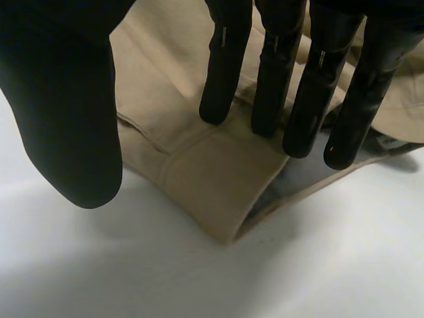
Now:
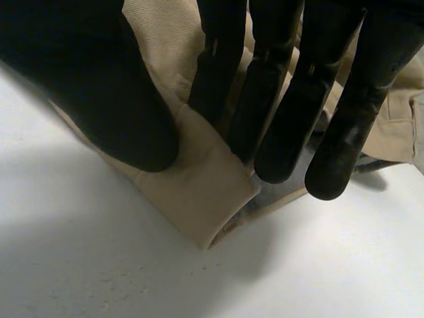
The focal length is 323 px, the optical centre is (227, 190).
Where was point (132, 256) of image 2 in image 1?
[207, 235]
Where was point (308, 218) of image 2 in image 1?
[344, 201]
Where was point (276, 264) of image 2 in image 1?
[319, 239]
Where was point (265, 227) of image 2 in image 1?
[307, 209]
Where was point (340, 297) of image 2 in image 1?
[377, 266]
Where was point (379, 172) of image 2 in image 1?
[411, 154]
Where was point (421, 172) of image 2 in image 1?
out of view
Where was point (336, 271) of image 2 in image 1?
[372, 245]
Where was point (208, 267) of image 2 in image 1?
[264, 242]
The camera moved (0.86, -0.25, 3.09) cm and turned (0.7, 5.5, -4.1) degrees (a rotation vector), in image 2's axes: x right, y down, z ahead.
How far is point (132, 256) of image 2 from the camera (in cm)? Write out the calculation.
Match in image 1: (207, 235)
Lens distortion: small
Without the rotation = (207, 235) rotated by (-0.7, -5.5, 4.1) degrees = (172, 237)
Disparity in x = 172 - 132 = 40 px
Pixels from centre = 172 - 227 = -55 px
Depth = (focal length * move right - pixels from centre * move ahead) / disparity = (323 * 0.86 - (-55) * 3.09) / 40 = (277.78 - (-169.95)) / 40 = 447.73 / 40 = 11.2 cm
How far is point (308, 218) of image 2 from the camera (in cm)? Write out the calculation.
Match in image 1: (344, 201)
Lens distortion: small
Without the rotation = (344, 201) rotated by (-0.7, -5.5, 4.1) degrees = (309, 212)
Disparity in y = 212 - 218 = -6 px, too small to triangulate
Depth by eye ~ 19.7 cm
